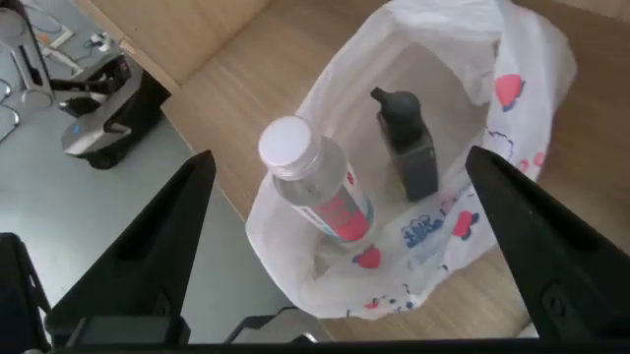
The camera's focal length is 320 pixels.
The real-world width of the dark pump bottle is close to 3 cm.
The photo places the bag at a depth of 32 cm.
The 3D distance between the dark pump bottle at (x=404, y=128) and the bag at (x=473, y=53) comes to 14 cm.
